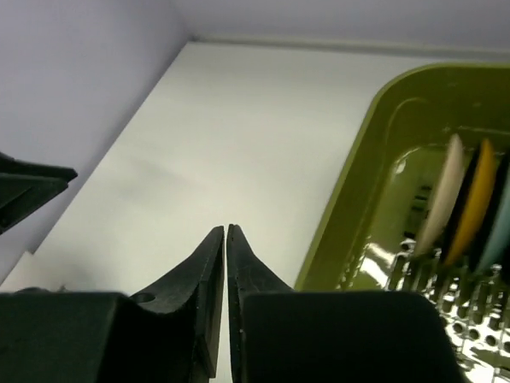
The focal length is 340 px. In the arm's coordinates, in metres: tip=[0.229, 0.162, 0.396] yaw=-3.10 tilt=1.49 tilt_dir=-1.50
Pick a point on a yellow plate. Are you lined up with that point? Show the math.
Yellow plate: pixel (475, 203)
Where the gripper would land if it went straight down: (348, 356)
Error right in the image ~ 0.159 m
Error up in the image ~ 0.097 m
Image right, in the arm's axes = (cos(yaw), sin(yaw)) = (cos(-3.10), sin(-3.10)) = (-0.999, -0.042)
Image up, in the arm's axes = (-sin(yaw), cos(yaw)) = (0.042, -0.999)
Move = error right * image right + error up * image up = 0.159 * (-0.999, -0.042) + 0.097 * (0.042, -0.999) = (-0.155, -0.104) m
New position = tip + move = (0.229, 0.162) + (-0.155, -0.104) = (0.074, 0.058) m
Distance to move = sqrt((-0.155)**2 + (-0.104)**2) = 0.187 m
Lined up (within 0.02 m)? 0.187 >= 0.02, so no
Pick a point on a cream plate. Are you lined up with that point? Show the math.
Cream plate: pixel (442, 196)
Where the gripper would land if it went straight down: (348, 356)
Error right in the image ~ 0.135 m
Error up in the image ~ 0.111 m
Image right, in the arm's axes = (cos(yaw), sin(yaw)) = (cos(-3.10), sin(-3.10)) = (-0.999, -0.042)
Image up, in the arm's axes = (-sin(yaw), cos(yaw)) = (0.042, -0.999)
Move = error right * image right + error up * image up = 0.135 * (-0.999, -0.042) + 0.111 * (0.042, -0.999) = (-0.130, -0.117) m
New position = tip + move = (0.229, 0.162) + (-0.130, -0.117) = (0.099, 0.045) m
Distance to move = sqrt((-0.130)**2 + (-0.117)**2) = 0.175 m
Lined up (within 0.02 m)? 0.175 >= 0.02, so no
